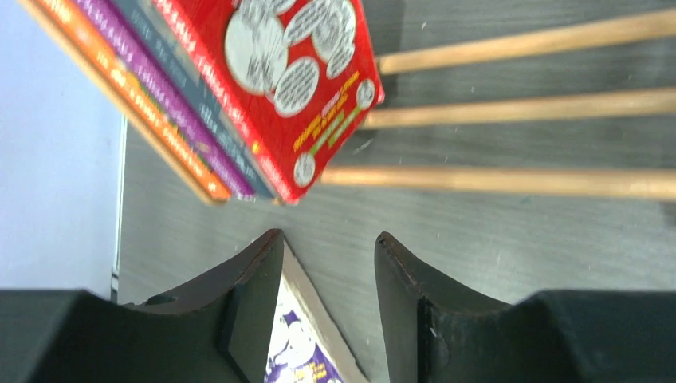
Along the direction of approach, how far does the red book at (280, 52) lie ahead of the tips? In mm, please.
around 117 millimetres
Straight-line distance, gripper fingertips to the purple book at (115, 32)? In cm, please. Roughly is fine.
around 16 centimetres
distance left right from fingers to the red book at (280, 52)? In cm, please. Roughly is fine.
3 centimetres to the left
